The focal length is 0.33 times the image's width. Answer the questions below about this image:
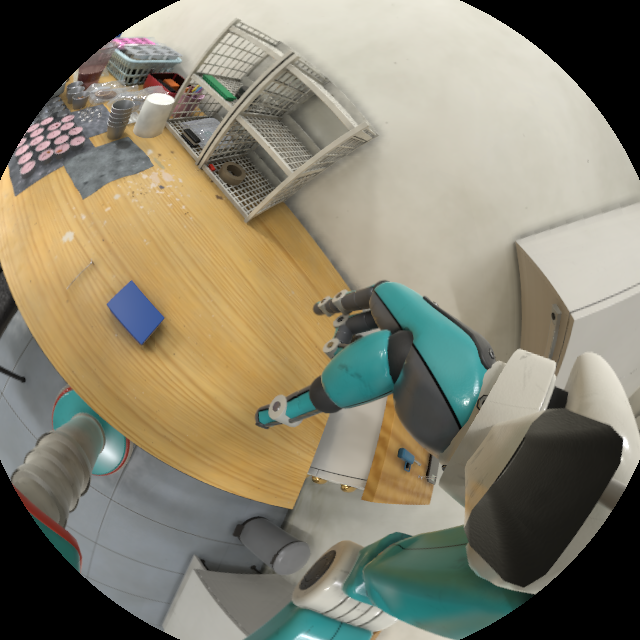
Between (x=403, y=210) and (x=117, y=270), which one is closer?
(x=117, y=270)

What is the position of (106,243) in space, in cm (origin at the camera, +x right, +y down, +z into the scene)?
(-34.0, -12.2, 19.4)

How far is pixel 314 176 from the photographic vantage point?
1.540 ft

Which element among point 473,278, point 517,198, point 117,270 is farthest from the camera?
point 473,278

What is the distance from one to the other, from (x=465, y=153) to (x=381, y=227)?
0.33m

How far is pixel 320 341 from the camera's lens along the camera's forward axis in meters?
0.53

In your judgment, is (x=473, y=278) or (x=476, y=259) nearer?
(x=476, y=259)

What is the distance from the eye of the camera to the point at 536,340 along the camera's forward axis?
1.290 feet

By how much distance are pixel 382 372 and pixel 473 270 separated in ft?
2.18

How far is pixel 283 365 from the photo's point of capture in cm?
42.4

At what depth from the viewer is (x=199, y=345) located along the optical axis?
30.2cm

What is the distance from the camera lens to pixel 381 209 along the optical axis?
1.656ft

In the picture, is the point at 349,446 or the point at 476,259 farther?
the point at 476,259

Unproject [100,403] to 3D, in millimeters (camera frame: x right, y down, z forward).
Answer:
(-296, 113, 155)

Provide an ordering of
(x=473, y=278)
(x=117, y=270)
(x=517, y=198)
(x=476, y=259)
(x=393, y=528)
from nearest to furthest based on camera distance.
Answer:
(x=117, y=270) < (x=517, y=198) < (x=476, y=259) < (x=473, y=278) < (x=393, y=528)

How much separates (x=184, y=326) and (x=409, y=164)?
0.60 m

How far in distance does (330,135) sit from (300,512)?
5.926ft

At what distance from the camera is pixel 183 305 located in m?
0.29

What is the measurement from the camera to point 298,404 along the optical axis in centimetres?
7.5

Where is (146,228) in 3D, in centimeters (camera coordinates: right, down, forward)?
(-30.2, -15.9, 25.3)

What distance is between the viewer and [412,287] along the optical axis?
641 millimetres

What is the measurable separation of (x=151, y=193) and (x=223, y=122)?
0.20m

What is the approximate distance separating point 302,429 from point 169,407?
0.28 meters
